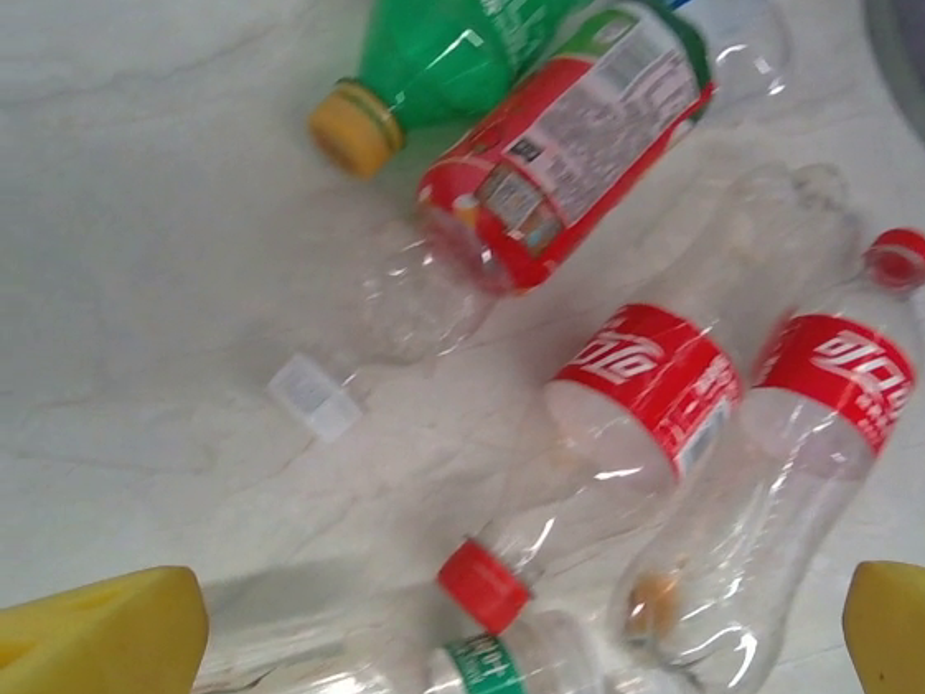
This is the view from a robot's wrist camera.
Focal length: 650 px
In the camera view, which horizontal direction from the gripper is the green bottle seen at 459,23 in?
Answer: Left.
Which side of the image would the crushed red-labelled bottle seen at 701,600 move toward on its way to the green bottle seen at 459,23, the left or the right?
Answer: Left.
In the wrist camera image, does the yellow cap seen at 353,126 need to be moved right or left to be at the crushed red-labelled bottle seen at 701,600?
Answer: Right.
Image-space vertical direction needed to move the green bottle seen at 459,23 onto the crushed red-labelled bottle seen at 701,600: up or down?
Answer: Down.
Relative to the photo, should the crushed red-labelled bottle seen at 701,600 be pushed down or up so it arrives at the yellow cap seen at 353,126?
Answer: Up.
